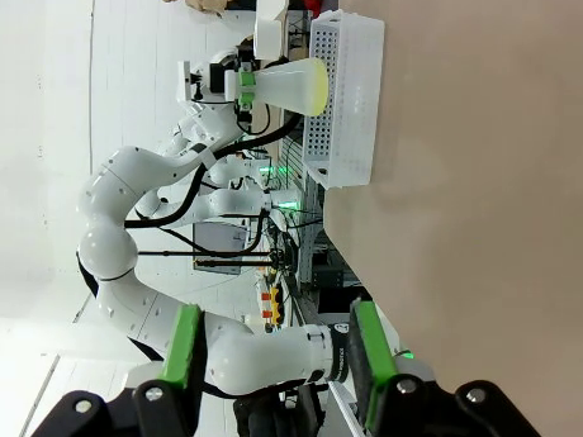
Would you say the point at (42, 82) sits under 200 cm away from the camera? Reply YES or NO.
NO
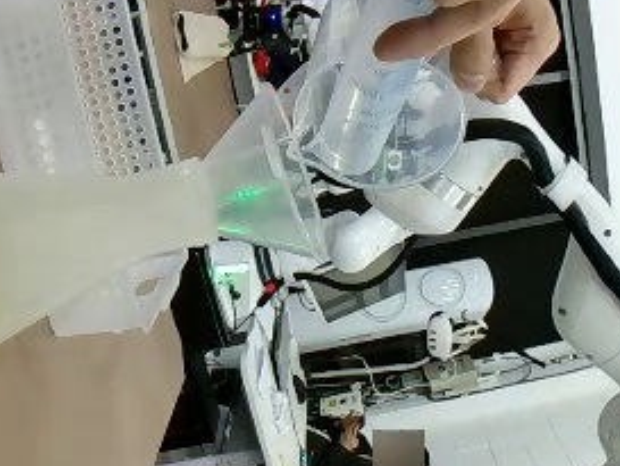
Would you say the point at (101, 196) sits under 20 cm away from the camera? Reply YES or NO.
NO
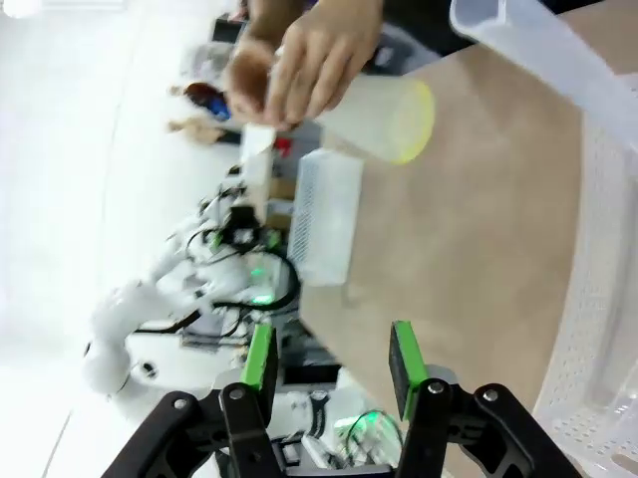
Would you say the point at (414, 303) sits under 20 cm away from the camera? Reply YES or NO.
NO
